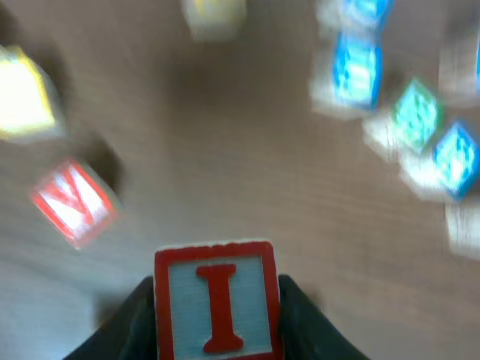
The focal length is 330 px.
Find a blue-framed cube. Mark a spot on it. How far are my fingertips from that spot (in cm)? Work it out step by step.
Where the fingertips would meet: at (207, 295), depth ≈ 9.5 cm
Blue-framed cube: at (456, 154), depth ≈ 20.9 cm
Forward = object depth − fingertip depth = 20.9 − 9.5 = 11.4 cm
Right of the fingertips ≈ 16.1 cm
Down from the fingertips ≈ -5.0 cm
Distance = √(forward² + right² + down²) = √(11.4² + 16.1² + (-5.0)²) = 20.4 cm
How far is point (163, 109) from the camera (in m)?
0.206
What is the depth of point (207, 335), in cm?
7.2
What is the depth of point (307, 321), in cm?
6.6
